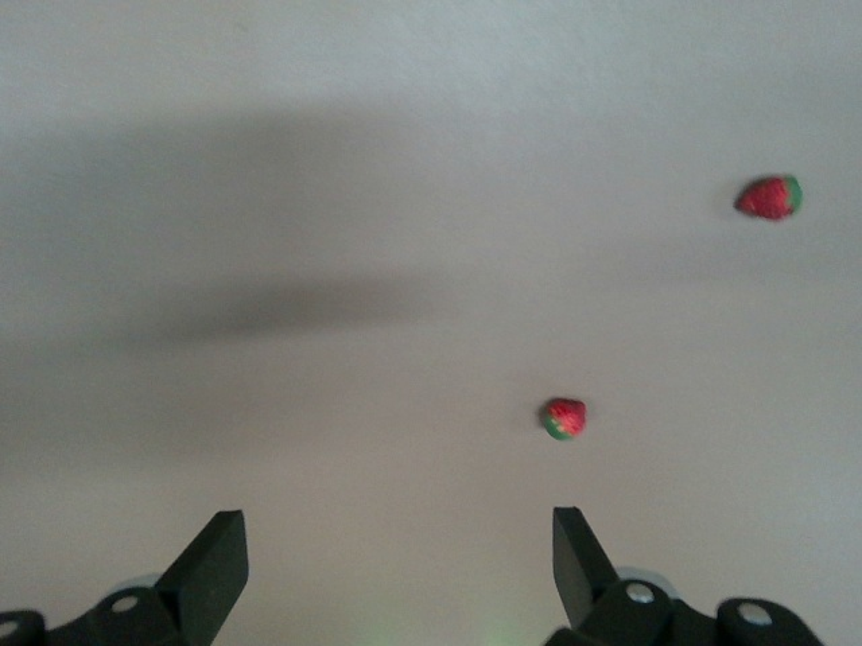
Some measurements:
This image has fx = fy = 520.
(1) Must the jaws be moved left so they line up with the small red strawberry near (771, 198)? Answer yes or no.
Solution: no
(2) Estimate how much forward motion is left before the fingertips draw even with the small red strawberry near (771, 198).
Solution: Approx. 21.5 centimeters.
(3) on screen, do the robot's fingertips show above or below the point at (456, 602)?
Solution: Above.
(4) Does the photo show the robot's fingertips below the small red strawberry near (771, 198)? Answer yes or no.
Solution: Yes.
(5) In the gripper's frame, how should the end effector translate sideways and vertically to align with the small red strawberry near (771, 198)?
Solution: Right 25.1 centimeters / up 12.5 centimeters.
